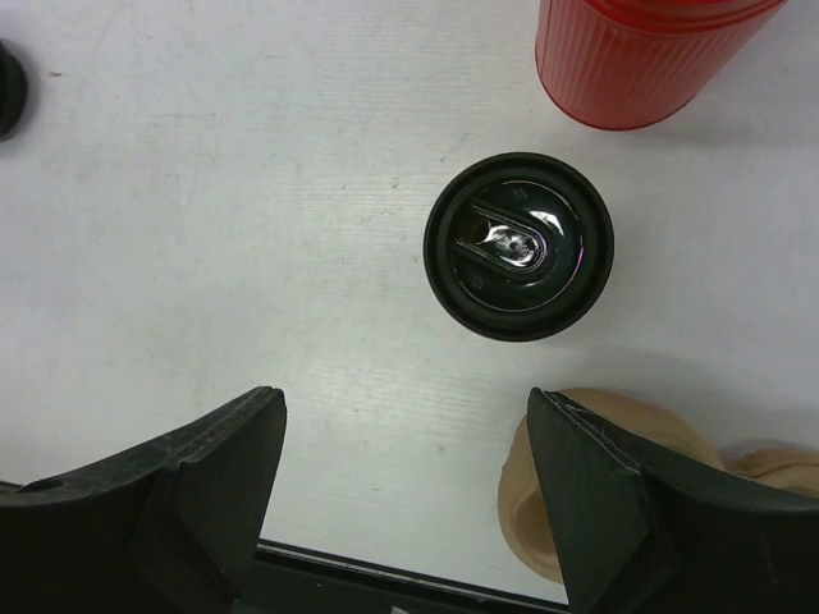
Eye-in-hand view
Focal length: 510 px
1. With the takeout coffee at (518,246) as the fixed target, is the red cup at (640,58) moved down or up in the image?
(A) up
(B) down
B
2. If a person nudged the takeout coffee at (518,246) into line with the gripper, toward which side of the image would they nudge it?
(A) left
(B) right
A
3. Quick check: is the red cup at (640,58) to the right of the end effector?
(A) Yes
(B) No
A
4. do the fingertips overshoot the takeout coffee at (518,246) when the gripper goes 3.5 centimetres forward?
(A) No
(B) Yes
A
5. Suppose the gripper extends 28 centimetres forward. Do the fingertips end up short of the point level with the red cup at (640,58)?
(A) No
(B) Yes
A
